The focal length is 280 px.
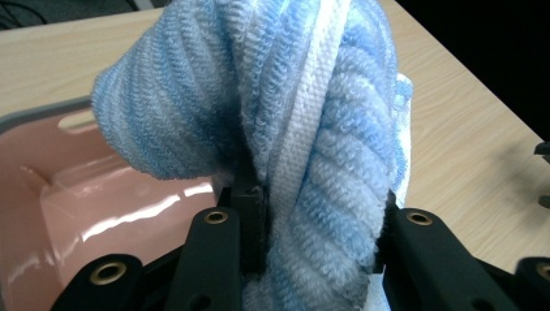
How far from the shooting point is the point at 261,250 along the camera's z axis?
78mm

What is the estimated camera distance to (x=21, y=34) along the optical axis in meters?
0.370

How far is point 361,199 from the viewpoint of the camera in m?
0.068

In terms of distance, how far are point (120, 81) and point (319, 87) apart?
0.071 m

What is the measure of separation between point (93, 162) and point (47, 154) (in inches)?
1.63

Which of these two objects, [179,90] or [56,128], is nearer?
[179,90]

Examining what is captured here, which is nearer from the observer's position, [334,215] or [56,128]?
[334,215]

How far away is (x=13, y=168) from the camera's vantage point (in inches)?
9.58

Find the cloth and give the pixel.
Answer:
[312, 129]

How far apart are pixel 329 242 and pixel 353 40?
5.3 cm

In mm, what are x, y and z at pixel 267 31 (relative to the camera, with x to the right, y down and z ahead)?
(-2, -33, 74)

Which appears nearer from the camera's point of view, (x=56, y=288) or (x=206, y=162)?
(x=206, y=162)

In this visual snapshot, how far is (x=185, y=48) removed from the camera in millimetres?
85

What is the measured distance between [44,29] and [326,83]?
47.5 cm

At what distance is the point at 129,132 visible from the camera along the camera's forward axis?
0.099 m

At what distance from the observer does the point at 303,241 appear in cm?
7.0

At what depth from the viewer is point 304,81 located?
0.242 ft

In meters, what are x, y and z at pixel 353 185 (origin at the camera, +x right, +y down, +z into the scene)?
(0.019, 0.007, 0.069)
